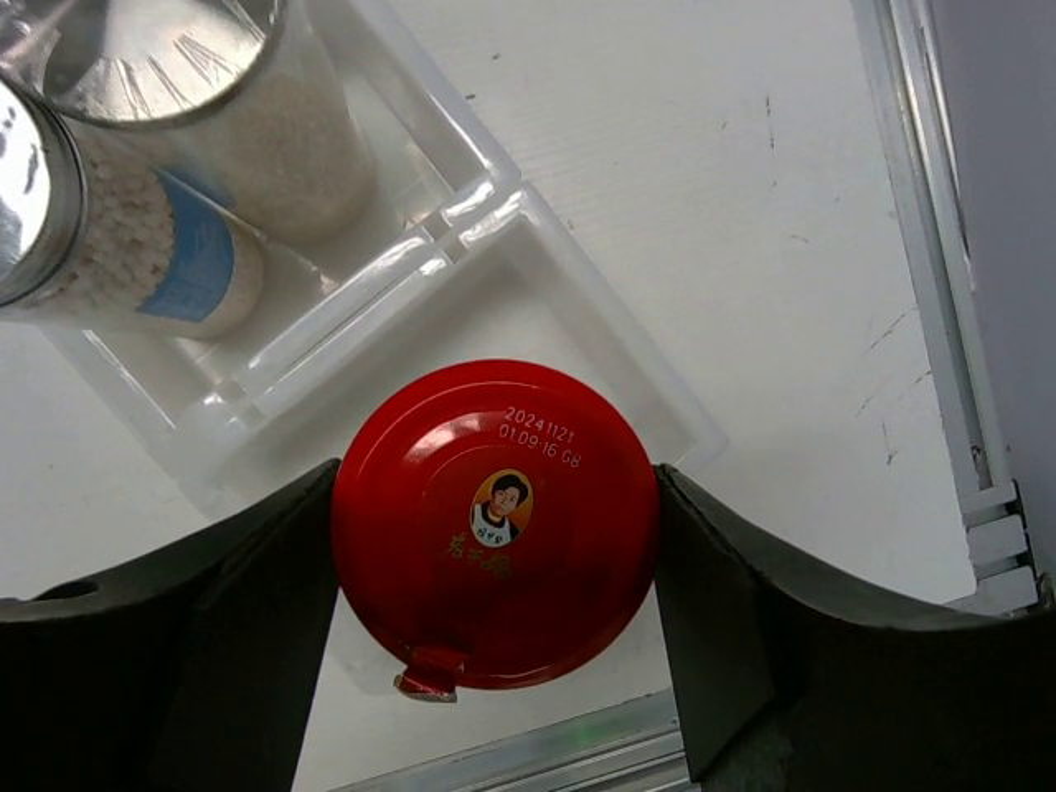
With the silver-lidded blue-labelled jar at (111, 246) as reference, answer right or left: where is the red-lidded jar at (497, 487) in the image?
right
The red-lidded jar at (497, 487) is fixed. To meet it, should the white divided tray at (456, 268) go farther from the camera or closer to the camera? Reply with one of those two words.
closer
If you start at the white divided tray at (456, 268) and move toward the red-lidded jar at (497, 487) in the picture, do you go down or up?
down
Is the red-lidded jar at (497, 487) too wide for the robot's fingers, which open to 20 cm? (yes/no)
no
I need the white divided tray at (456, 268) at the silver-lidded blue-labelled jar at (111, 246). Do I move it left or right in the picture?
left
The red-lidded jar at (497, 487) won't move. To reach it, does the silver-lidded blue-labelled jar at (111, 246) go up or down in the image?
down
